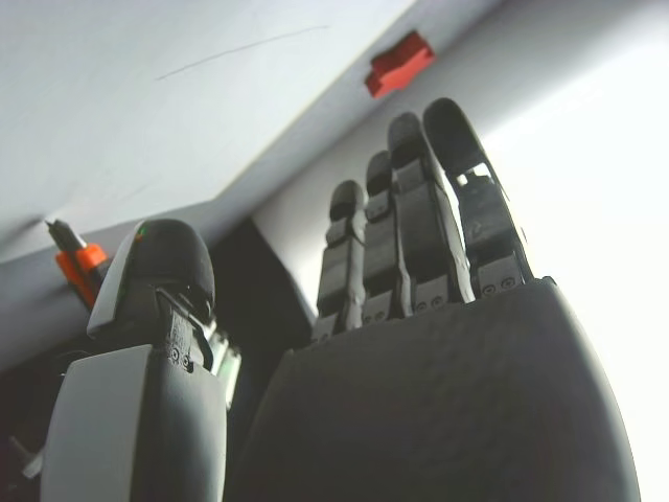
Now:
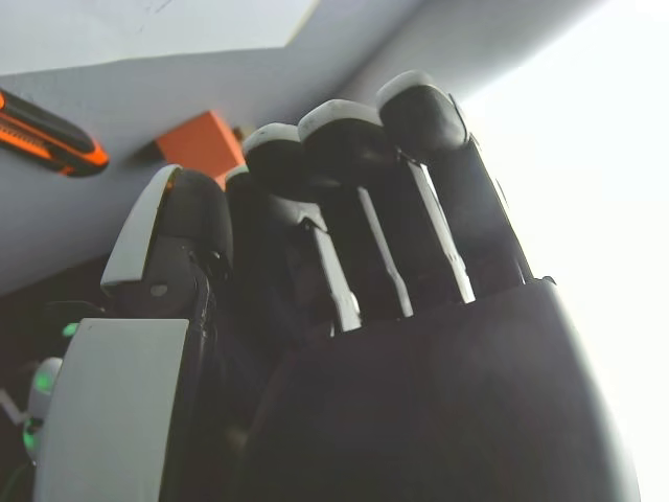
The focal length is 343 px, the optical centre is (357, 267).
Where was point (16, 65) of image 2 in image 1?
[10, 256]
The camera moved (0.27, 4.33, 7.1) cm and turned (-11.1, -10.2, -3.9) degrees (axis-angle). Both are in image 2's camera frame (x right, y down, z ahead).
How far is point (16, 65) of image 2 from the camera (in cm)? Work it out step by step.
In image 1: (10, 256)
Lens distortion: too large to triangulate
Depth by eye ≈ 18.2 cm
